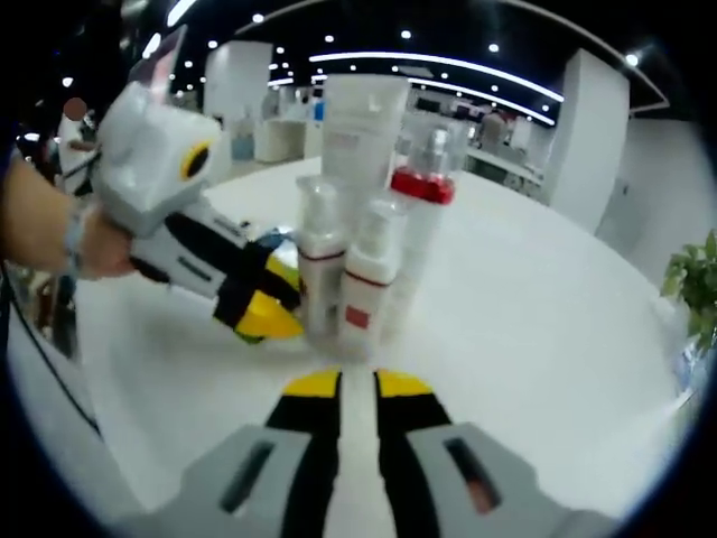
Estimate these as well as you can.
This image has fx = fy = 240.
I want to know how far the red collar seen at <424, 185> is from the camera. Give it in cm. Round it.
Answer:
About 12 cm from the camera.
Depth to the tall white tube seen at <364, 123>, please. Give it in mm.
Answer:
Its depth is about 124 mm.
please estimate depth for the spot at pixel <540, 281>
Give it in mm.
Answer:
About 287 mm.
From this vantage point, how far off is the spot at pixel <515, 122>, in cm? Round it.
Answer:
Close to 345 cm.
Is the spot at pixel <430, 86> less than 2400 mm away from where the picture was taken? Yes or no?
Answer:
No
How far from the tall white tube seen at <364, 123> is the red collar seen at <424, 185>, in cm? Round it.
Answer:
~5 cm
